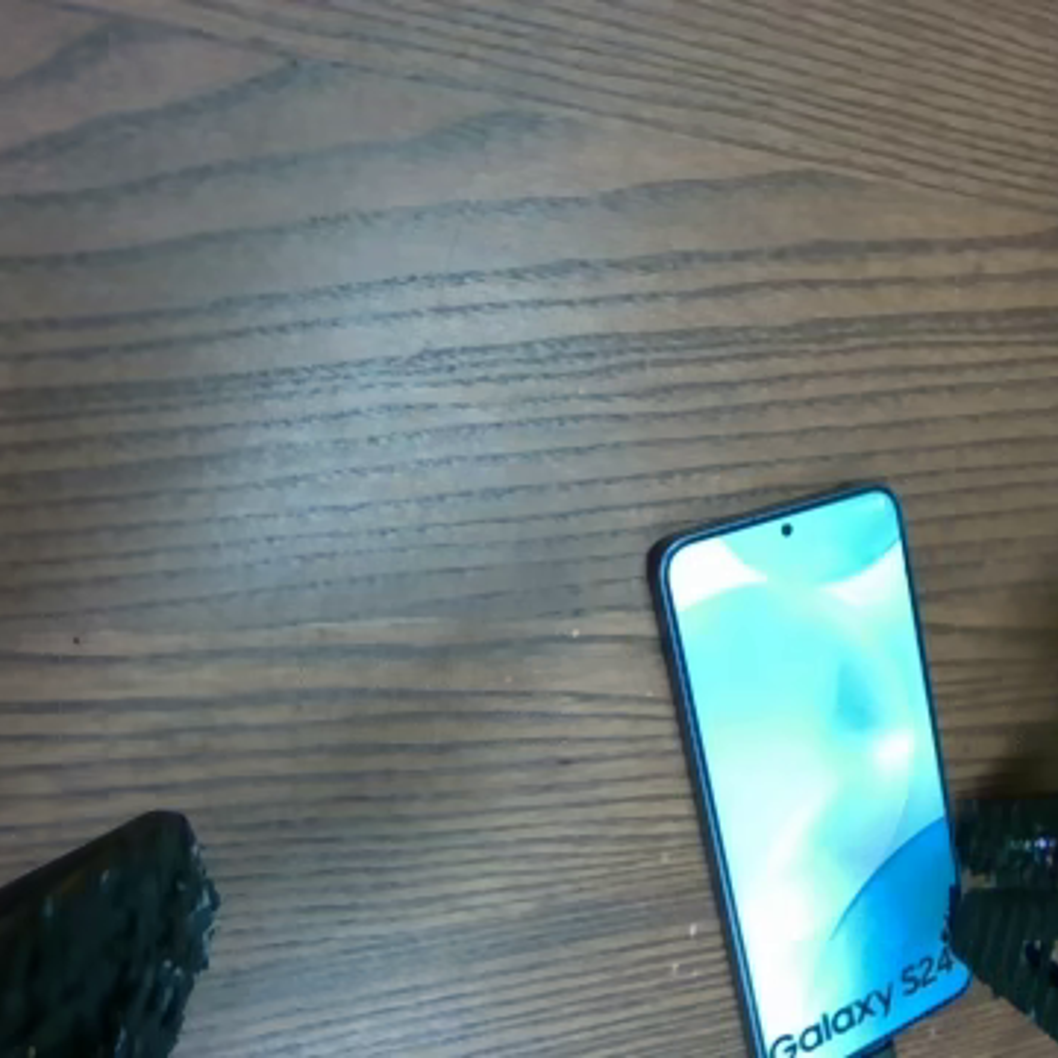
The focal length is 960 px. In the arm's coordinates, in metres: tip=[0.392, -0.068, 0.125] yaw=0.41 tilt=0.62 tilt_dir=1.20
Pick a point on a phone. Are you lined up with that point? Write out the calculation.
Phone: at (780, 583)
Where the gripper would land if lowered vertically: (401, 666)
Error right in the picture ~ 0.095 m
Error up in the picture ~ 0.016 m
Picture right, in the arm's axes = (cos(yaw), sin(yaw)) = (cos(0.41), sin(0.41)) = (0.917, 0.399)
Picture up, in the arm's axes = (-sin(yaw), cos(yaw)) = (-0.399, 0.917)
Move = error right * picture right + error up * picture up = 0.095 * (0.917, 0.399) + 0.016 * (-0.399, 0.917) = (0.081, 0.053) m
Target = tip + move = (0.392, -0.068) + (0.081, 0.053) = (0.473, -0.015) m
Length of the move = sqrt(0.081**2 + 0.053**2) = 0.097 m
Lined up (within 0.02 m)? 0.097 >= 0.02, so no
